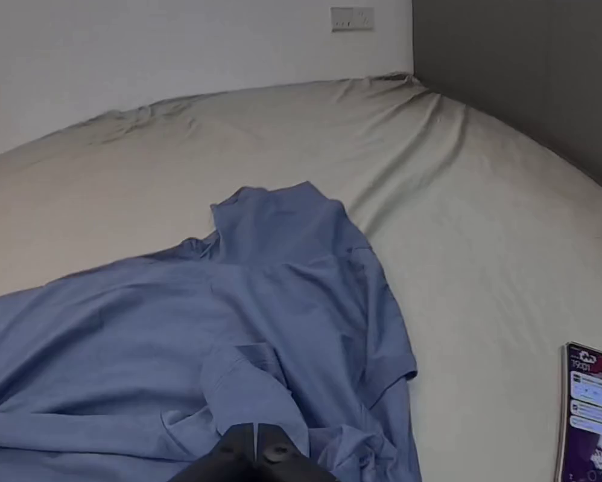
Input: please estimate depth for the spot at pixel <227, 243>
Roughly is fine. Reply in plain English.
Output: Depth: 413 mm.
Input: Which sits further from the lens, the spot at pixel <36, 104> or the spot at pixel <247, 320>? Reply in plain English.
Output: The spot at pixel <36, 104> is further.
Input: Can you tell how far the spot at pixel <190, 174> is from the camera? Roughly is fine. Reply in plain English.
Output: It's 628 mm away.
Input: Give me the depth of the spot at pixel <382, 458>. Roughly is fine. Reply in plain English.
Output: Its depth is about 208 mm.
